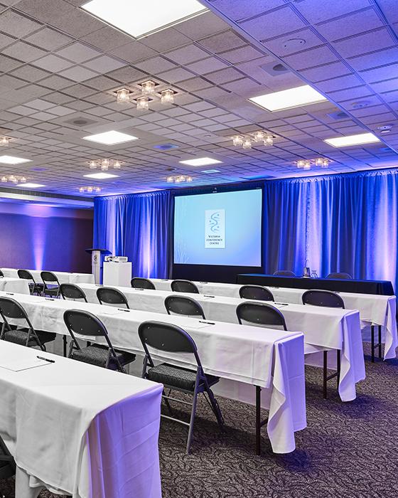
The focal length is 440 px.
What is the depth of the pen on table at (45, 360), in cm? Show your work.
Opposite edges: (36, 357), (54, 362)
Real size ≈ 10.6 cm
Size in pixels = √((54 − 36)² + (362 − 357)²) = 19 px
Depth = focal length × real size / size in pixels = 440 × 10.6 / 19 = 245.5 cm
